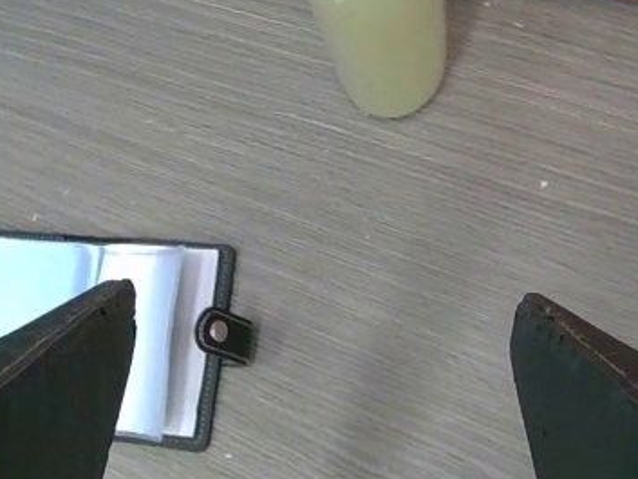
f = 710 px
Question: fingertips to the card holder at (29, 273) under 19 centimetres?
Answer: no

